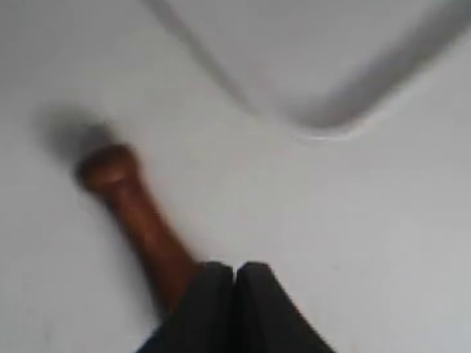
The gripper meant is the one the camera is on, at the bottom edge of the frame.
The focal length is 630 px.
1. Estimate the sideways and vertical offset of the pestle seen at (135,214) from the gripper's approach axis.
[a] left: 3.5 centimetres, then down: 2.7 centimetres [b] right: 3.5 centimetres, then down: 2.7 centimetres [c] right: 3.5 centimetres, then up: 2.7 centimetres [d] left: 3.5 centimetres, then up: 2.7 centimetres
[a] left: 3.5 centimetres, then down: 2.7 centimetres
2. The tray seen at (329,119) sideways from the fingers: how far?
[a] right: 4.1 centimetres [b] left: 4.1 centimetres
[a] right: 4.1 centimetres
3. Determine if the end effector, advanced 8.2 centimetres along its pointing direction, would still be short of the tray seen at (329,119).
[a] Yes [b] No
[a] Yes
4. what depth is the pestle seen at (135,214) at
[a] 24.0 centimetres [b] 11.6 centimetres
[a] 24.0 centimetres
